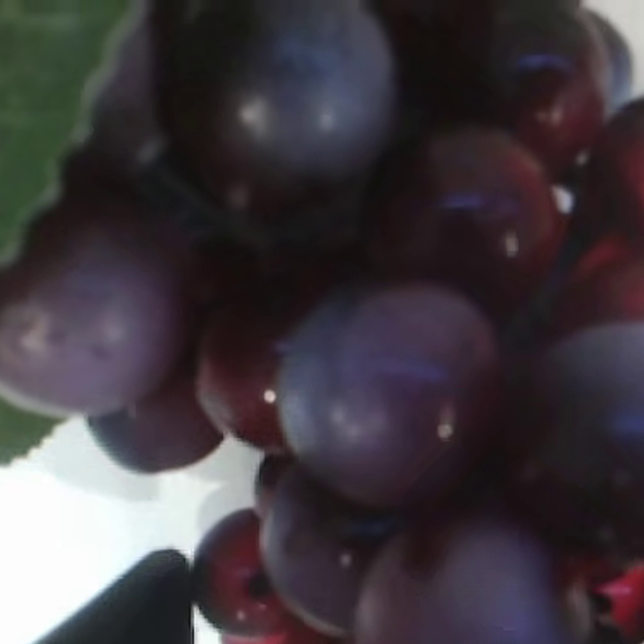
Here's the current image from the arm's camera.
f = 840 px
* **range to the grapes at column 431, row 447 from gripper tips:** 0.06 metres
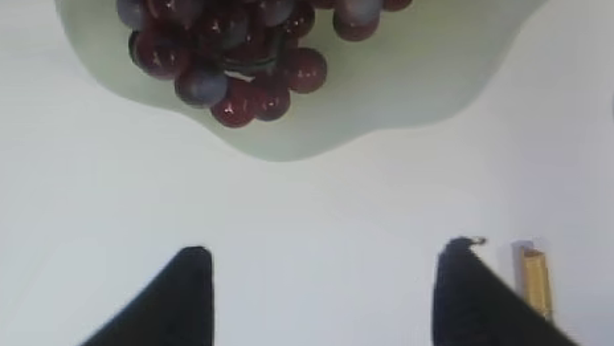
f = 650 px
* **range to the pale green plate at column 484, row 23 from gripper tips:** 0.18 metres
